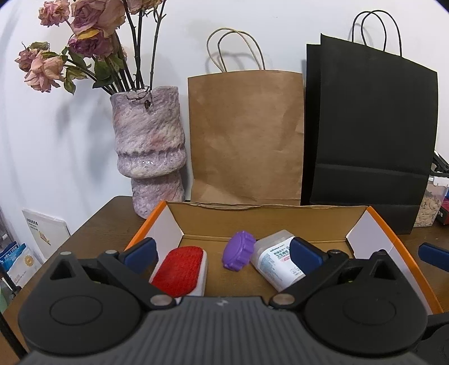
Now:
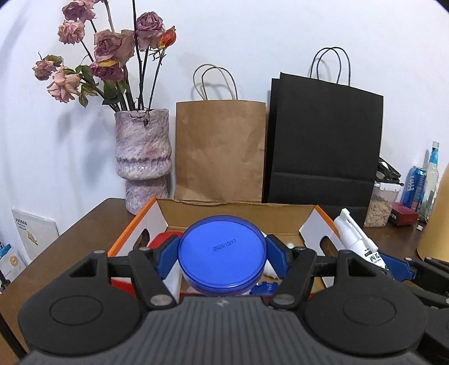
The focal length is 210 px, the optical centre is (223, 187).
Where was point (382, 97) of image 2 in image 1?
[435, 73]
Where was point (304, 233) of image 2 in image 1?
[351, 240]
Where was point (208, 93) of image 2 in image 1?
[228, 64]
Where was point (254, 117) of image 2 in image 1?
[289, 92]
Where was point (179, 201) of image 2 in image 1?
[195, 205]
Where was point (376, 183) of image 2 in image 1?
[430, 177]
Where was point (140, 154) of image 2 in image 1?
[143, 145]
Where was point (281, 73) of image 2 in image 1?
[322, 36]
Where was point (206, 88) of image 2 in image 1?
[225, 58]
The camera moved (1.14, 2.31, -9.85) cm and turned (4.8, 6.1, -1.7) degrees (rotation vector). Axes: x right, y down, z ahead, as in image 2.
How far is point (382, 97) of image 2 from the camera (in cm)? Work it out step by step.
Match in image 1: (435, 73)
Lens distortion: too large to triangulate
Estimated depth: about 32.5 cm
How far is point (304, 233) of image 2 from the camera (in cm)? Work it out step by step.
Match in image 1: (351, 240)
Lens distortion: too large to triangulate
Estimated depth: about 39.2 cm
